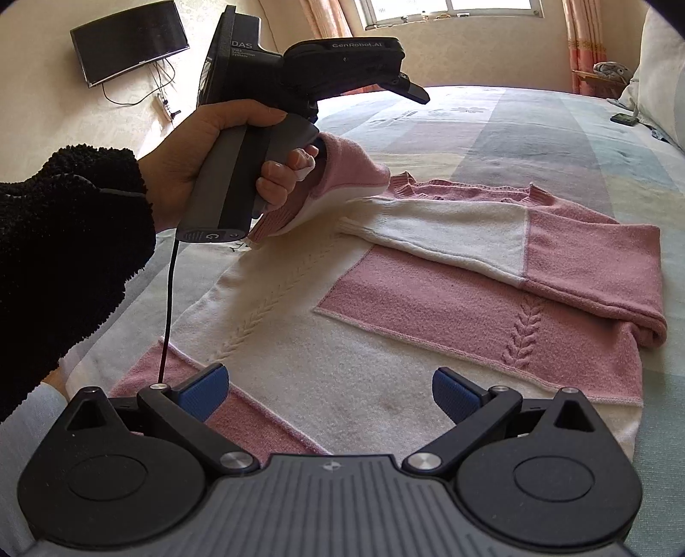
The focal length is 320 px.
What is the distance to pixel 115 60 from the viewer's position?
3.692ft

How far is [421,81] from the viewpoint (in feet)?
6.622

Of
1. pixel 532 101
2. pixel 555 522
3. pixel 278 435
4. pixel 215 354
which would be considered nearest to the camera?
pixel 555 522

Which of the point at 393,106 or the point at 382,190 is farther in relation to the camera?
the point at 393,106

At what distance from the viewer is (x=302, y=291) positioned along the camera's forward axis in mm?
319

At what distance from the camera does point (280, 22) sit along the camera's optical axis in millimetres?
1954

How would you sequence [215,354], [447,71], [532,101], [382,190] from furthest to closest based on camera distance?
[447,71], [532,101], [382,190], [215,354]

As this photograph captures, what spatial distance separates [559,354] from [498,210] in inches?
7.29

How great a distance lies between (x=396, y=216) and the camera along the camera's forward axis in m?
0.367

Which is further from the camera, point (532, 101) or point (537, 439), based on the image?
point (532, 101)

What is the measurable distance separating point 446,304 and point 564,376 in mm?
113

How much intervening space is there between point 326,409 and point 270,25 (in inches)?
116.71

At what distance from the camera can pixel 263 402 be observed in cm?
23.3

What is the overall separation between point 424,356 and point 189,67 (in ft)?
7.598

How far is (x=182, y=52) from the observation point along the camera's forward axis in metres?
1.500

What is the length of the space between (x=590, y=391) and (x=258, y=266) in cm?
35.8

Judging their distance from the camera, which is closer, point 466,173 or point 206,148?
point 206,148

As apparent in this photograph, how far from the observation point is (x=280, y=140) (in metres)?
0.208

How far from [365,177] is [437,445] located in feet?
1.091

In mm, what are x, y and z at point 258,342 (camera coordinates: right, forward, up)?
(-66, 283, -43)

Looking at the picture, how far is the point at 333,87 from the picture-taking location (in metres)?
0.196

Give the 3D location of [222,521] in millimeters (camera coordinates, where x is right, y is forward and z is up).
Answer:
(-17, 40, -36)

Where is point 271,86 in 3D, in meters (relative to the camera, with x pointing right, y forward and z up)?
(-0.041, 0.185, 0.144)
